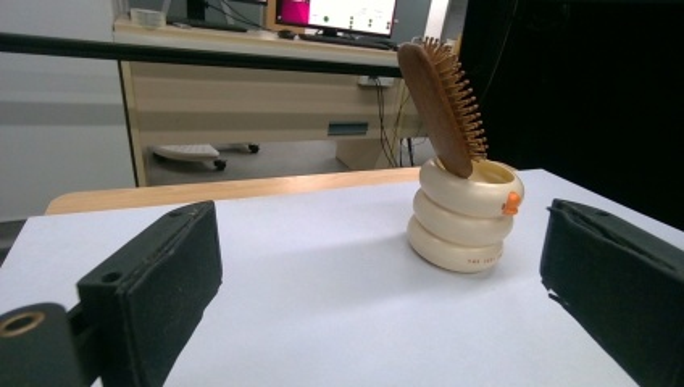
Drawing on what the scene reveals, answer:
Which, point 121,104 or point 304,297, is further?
point 121,104

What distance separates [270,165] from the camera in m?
2.07

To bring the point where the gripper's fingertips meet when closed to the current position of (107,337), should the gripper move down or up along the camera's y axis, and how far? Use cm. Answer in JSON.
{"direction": "down", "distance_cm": 1.8}

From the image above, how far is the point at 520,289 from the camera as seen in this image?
345 mm

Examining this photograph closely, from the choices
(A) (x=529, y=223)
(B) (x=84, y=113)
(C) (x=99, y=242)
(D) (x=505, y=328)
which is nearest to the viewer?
(D) (x=505, y=328)

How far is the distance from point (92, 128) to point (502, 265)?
52.85 inches

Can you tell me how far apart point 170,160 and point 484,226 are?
1960 mm

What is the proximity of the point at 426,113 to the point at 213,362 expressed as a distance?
0.824ft

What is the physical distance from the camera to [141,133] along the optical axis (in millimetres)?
1300

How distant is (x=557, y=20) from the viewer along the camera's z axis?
4.505 feet

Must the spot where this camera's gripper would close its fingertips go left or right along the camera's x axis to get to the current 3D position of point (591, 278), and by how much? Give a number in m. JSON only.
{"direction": "right", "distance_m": 0.045}

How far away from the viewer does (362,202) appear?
0.47 m

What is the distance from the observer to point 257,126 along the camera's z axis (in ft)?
4.86

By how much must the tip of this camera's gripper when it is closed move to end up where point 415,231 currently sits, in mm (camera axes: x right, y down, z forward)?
(67, 34, 254)

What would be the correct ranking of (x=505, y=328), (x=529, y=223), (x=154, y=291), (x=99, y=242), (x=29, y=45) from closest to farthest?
(x=154, y=291), (x=505, y=328), (x=99, y=242), (x=529, y=223), (x=29, y=45)

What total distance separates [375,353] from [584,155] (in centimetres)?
149.0

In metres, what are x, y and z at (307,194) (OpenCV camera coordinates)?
(-0.046, 0.002, 0.471)

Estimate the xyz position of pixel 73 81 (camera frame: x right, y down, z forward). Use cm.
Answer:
(-85.8, -35.7, 110.8)

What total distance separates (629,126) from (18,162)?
82.17 inches

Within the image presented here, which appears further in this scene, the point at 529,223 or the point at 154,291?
the point at 529,223

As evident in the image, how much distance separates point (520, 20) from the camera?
1.37 metres

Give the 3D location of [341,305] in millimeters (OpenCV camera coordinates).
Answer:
(0, 94, 293)

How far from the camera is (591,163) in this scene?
4.457 ft

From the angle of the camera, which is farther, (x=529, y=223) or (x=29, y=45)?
(x=29, y=45)

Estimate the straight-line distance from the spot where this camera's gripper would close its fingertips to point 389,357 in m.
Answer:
0.18

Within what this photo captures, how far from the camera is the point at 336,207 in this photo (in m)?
0.45

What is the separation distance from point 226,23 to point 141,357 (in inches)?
73.51
